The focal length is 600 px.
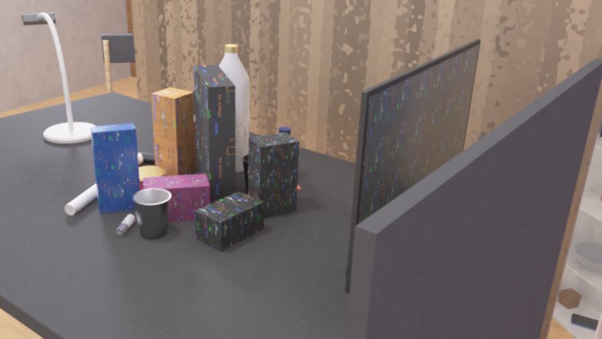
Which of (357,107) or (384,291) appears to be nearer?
(384,291)

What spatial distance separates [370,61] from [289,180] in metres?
0.511

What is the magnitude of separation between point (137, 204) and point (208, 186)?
158mm

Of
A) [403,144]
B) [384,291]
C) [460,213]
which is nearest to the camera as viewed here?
[384,291]

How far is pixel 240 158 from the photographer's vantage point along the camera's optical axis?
150.7cm

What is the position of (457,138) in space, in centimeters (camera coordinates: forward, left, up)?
(121.0, -31.6, 6.3)

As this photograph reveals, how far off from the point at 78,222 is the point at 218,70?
450 mm

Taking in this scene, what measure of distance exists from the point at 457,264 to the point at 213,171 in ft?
2.345

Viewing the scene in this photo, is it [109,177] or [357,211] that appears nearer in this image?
[357,211]

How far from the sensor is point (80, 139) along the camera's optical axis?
5.412 ft

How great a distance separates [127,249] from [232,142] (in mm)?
314

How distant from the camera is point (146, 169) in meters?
1.421

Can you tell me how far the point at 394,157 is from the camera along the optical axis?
0.929m

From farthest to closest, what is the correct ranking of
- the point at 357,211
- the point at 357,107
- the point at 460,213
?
1. the point at 357,107
2. the point at 357,211
3. the point at 460,213

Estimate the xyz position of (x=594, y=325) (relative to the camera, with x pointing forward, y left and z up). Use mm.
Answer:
(2359, -1156, -613)

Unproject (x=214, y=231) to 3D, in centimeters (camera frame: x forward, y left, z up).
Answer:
(114.7, 16.5, -11.9)

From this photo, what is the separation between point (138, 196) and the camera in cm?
119.2

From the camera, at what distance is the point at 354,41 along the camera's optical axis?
1.635 metres

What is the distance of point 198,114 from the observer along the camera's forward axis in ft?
4.545

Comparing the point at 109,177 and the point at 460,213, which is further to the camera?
the point at 109,177

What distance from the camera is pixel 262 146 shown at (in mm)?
1222

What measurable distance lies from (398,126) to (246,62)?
106.0 cm

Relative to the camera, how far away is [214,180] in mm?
1310
